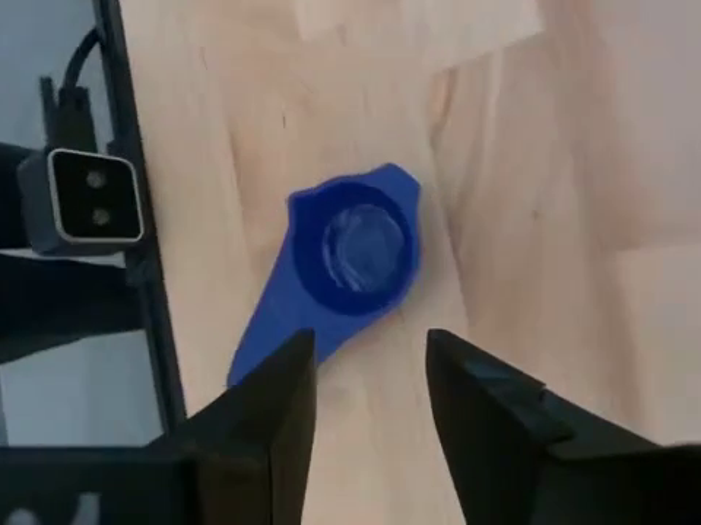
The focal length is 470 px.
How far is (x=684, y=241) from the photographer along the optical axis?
149 mm

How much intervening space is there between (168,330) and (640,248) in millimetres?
208

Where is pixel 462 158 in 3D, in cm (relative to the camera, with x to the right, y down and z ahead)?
(4.1, -3.8, 17.6)

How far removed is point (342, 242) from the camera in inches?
7.18

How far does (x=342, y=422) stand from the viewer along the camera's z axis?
0.201 metres

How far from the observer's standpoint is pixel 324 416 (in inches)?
8.03

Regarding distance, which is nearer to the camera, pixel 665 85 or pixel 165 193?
pixel 665 85

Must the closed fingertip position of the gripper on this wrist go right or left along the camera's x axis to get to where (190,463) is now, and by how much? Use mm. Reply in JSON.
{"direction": "left", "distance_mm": 18}

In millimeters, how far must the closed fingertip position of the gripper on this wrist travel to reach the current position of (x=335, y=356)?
95

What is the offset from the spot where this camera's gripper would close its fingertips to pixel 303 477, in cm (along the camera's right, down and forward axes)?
(-1.5, 1.9, -2.5)

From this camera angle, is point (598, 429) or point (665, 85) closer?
point (598, 429)

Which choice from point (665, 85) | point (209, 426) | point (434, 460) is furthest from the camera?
point (434, 460)

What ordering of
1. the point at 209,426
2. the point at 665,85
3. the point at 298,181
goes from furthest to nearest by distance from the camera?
the point at 298,181 → the point at 665,85 → the point at 209,426

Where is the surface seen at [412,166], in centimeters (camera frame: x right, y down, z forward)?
(2.4, -3.7, 18.4)

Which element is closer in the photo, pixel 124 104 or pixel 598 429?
pixel 598 429

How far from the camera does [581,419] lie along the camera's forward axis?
0.216ft

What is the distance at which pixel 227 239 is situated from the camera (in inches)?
8.78

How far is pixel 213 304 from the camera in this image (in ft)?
0.747

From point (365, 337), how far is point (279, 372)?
4.58 inches

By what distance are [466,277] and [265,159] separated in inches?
4.03

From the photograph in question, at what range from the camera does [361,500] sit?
19.8 cm

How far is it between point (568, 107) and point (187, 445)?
15.8 cm

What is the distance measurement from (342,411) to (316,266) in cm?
6.5

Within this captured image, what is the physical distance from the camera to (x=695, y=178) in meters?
0.147

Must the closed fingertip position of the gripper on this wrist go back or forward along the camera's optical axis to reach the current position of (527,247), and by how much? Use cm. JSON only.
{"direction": "forward", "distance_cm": 5.8}

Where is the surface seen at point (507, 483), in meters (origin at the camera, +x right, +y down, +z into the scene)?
(0.023, 0.032, 0.070)

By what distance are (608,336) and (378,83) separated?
124 millimetres
